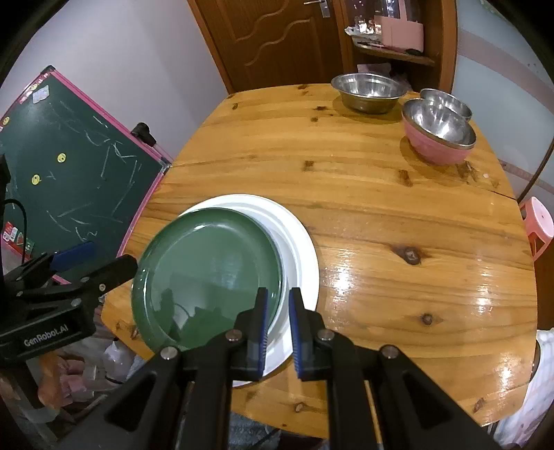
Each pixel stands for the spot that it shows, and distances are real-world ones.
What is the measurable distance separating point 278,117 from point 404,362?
16.81 inches

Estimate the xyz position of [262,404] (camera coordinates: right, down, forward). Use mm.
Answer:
(-14, 160, 158)

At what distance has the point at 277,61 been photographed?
3.343ft

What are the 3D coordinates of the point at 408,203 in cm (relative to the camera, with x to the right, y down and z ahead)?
(16.0, -4.4, 22.2)

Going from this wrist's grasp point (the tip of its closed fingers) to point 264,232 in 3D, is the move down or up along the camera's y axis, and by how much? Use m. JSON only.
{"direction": "up", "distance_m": 0.042}

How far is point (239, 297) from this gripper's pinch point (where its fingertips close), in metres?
0.078

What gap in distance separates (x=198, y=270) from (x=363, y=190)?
218 mm

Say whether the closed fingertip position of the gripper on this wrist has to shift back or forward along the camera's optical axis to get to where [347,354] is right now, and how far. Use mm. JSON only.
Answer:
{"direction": "back", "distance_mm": 63}

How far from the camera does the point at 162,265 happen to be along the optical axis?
227 mm

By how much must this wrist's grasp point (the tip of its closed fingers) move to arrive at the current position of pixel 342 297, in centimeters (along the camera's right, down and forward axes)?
(6.2, 2.1, 6.4)

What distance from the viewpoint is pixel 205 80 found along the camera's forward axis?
1047mm

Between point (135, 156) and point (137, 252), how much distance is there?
0.433 meters

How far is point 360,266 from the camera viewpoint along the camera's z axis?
0.203 m

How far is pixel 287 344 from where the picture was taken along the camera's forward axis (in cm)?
16.6

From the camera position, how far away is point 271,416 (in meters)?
0.149

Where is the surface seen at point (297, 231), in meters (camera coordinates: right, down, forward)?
(0.021, -0.008, 0.218)

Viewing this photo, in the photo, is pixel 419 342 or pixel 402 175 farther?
pixel 402 175

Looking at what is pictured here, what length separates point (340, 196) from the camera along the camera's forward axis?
24.8 cm

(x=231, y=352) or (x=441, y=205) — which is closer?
(x=231, y=352)

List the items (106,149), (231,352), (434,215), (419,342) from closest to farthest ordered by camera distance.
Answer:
(231,352), (419,342), (434,215), (106,149)

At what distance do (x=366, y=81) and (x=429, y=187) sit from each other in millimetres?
290

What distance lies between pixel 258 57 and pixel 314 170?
4.386 ft

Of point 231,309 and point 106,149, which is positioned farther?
point 106,149

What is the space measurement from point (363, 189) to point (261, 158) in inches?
6.53

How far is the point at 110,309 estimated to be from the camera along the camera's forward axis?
25.2cm

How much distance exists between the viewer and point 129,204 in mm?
525

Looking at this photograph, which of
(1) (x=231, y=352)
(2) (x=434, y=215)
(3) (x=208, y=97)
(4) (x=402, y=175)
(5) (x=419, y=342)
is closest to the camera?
(1) (x=231, y=352)
